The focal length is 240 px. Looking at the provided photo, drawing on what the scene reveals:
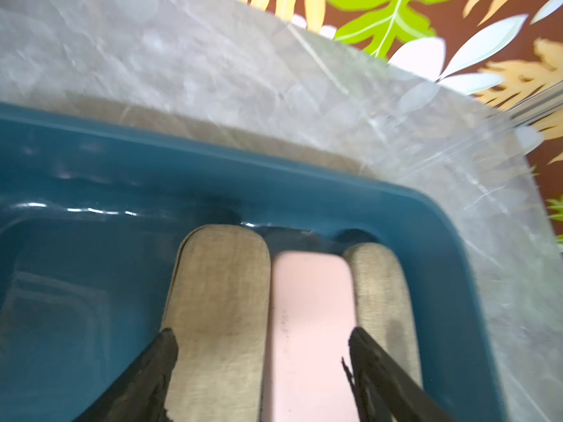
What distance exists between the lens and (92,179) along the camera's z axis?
0.131 m

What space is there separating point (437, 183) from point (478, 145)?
15.1 centimetres

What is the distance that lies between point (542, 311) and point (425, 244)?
0.959 ft

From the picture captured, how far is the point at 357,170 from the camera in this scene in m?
0.281

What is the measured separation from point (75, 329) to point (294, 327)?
0.133 meters

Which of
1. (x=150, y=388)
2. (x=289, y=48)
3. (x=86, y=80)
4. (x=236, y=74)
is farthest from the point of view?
(x=289, y=48)

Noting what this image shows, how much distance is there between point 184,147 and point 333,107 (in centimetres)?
22.3

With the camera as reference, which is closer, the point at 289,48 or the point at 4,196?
the point at 4,196

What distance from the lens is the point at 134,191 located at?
5.70 inches

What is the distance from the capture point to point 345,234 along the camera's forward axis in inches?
9.18

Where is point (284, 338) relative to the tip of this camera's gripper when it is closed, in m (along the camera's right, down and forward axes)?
(0.009, 0.028, 0.060)

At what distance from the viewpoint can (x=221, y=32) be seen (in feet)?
0.829

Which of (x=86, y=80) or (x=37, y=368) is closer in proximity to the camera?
(x=37, y=368)

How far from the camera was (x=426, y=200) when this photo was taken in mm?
198

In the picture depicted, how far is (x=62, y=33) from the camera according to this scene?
179 mm

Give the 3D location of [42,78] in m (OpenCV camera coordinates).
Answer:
(-0.182, -0.094, 0.165)

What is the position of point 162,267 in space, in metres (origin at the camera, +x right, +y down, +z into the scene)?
(-0.083, 0.036, 0.158)

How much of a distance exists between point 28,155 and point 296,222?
175 mm

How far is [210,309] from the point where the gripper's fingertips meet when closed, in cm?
5.3

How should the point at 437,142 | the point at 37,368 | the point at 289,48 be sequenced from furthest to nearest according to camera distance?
the point at 437,142 > the point at 289,48 > the point at 37,368

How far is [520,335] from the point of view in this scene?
323 mm

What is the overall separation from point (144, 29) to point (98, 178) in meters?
0.168

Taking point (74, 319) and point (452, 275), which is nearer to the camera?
point (74, 319)

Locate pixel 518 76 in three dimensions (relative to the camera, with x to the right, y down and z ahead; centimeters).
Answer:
(41.9, -22.5, 45.6)

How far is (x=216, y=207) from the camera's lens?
0.567 feet

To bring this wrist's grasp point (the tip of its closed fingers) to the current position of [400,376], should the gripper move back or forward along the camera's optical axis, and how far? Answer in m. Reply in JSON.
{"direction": "back", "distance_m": 0.023}

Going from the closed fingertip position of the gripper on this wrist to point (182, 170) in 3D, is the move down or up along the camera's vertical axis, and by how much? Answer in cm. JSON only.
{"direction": "up", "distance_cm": 7.2}
